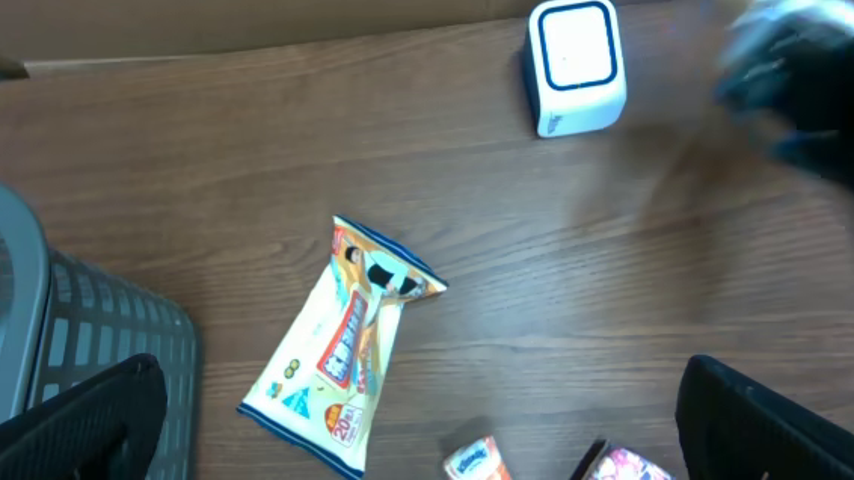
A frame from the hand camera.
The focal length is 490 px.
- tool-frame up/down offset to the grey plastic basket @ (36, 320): Down: 0.09 m
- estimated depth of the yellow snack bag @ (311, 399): 0.46 m
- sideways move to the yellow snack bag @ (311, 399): Left: 0.10 m
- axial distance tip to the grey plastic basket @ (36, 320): 0.13 m
